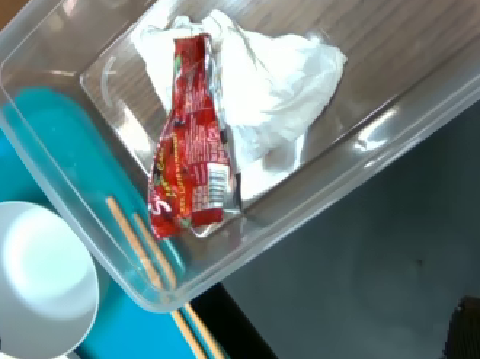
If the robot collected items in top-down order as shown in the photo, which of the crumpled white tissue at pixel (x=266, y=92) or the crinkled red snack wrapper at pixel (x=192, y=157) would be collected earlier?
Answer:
The crumpled white tissue
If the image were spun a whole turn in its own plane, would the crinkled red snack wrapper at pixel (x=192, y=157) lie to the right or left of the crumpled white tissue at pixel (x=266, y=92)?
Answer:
Left
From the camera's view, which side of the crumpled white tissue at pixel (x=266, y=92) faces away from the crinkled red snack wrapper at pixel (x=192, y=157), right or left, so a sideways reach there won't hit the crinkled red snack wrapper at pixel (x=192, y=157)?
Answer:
Right
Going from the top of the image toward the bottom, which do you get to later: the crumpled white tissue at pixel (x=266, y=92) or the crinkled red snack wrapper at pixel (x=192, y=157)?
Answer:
The crinkled red snack wrapper
